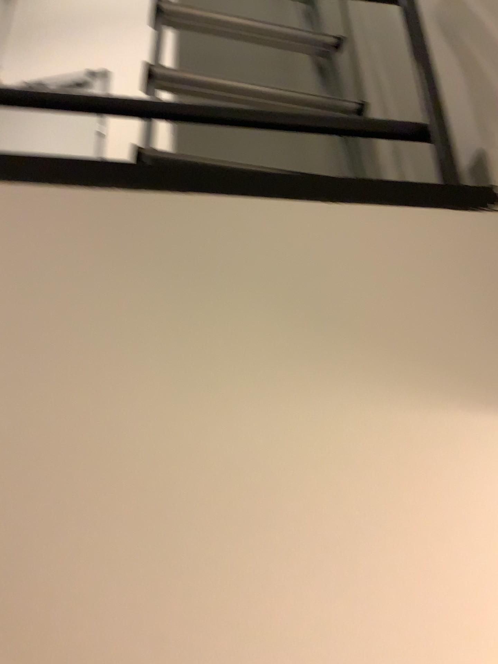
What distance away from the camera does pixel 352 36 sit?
1480 mm

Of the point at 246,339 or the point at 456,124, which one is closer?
the point at 246,339

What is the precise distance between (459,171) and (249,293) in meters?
0.48

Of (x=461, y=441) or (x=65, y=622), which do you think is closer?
(x=65, y=622)

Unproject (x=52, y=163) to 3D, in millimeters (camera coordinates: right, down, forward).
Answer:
(-269, -222, 761)

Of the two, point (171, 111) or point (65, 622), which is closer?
point (65, 622)

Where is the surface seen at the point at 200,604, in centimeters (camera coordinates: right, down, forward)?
(-5, 29, 57)

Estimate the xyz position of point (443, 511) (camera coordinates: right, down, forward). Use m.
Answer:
(0.23, 0.22, 0.65)

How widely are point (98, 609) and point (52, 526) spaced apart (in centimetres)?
10

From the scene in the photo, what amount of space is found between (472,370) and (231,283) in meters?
0.34

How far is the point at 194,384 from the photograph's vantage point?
0.67 m

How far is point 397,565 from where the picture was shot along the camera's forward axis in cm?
62

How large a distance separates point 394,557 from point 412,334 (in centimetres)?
29

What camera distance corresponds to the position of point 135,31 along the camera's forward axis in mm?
3564

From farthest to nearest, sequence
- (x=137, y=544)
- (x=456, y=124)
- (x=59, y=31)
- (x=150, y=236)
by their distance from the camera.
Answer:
(x=59, y=31) > (x=456, y=124) > (x=150, y=236) > (x=137, y=544)

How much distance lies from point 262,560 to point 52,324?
0.36 m

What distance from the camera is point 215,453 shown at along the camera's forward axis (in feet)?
2.09

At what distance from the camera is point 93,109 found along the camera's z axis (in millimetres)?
902

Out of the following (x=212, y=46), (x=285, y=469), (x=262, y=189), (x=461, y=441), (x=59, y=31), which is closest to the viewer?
(x=285, y=469)

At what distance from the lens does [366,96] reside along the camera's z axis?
1396 mm

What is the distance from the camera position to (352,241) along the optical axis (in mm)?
802

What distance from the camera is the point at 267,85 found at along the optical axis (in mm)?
1515

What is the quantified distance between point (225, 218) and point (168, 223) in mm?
80
